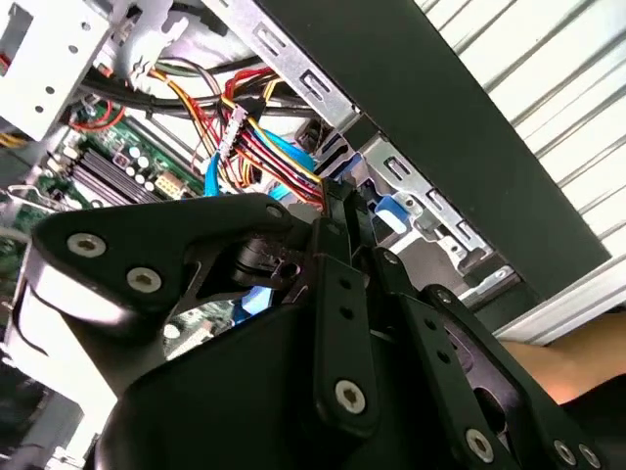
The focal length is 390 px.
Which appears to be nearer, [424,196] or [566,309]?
[424,196]

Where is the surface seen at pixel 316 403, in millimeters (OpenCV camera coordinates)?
(1, 27, 62)

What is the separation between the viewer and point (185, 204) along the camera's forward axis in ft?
0.32

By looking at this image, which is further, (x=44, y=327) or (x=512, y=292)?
(x=512, y=292)

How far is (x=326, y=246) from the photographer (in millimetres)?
112

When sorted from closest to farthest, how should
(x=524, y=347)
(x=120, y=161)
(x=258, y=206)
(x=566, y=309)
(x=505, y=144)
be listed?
1. (x=258, y=206)
2. (x=505, y=144)
3. (x=120, y=161)
4. (x=566, y=309)
5. (x=524, y=347)

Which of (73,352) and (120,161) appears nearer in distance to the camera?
(73,352)

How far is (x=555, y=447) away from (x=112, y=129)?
328mm

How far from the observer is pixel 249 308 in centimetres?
21.2

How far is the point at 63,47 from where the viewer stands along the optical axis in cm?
14.0

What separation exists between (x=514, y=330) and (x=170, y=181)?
1.301 feet

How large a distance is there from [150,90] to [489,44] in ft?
0.81

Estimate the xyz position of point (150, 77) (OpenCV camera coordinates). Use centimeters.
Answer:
(-10.2, -9.8, 24.2)

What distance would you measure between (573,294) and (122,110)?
18.22 inches

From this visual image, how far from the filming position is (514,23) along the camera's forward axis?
0.28 meters

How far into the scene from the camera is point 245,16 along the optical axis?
13.0 cm

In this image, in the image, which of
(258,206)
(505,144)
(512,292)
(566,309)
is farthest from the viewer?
(566,309)

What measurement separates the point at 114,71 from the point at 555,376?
520 mm

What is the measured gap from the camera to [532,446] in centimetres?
8.3

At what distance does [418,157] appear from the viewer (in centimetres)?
15.2

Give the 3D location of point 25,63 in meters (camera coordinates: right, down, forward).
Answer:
(-0.107, -0.063, 0.143)

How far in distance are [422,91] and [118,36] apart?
19.2 centimetres

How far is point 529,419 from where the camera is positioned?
8.8cm
